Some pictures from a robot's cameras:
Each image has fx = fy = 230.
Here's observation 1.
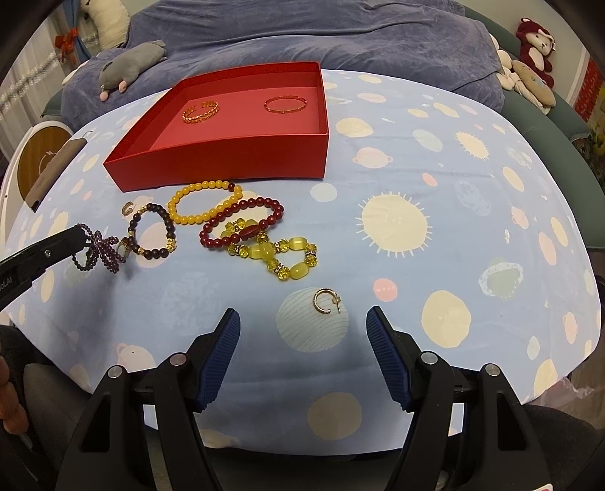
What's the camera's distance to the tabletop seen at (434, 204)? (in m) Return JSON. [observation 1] {"result_m": 0.203}
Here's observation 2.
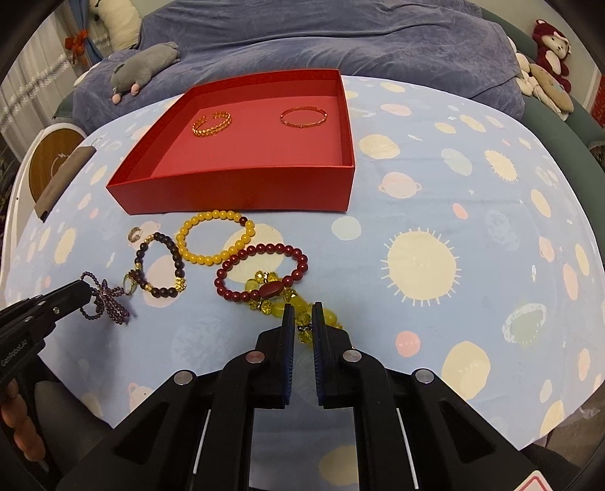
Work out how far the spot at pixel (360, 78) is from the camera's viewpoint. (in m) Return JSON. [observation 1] {"result_m": 0.355}
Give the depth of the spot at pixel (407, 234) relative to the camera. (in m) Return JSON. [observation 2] {"result_m": 0.184}
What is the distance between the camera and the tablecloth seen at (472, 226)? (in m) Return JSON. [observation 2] {"result_m": 0.183}
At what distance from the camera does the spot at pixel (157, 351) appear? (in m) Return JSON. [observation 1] {"result_m": 0.140}
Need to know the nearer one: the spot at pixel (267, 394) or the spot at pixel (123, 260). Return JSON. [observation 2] {"result": "spot at pixel (267, 394)"}
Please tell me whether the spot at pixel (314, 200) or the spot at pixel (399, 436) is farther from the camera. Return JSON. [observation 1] {"result": "spot at pixel (314, 200)"}
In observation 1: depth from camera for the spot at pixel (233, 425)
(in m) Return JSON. {"result_m": 0.120}
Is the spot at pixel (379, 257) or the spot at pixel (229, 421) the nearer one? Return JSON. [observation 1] {"result": "spot at pixel (229, 421)"}
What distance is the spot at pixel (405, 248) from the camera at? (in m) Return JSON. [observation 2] {"result_m": 0.178}
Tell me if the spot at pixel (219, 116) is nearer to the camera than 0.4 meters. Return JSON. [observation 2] {"result": true}
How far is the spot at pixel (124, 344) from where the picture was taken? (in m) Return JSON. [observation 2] {"result_m": 0.149}
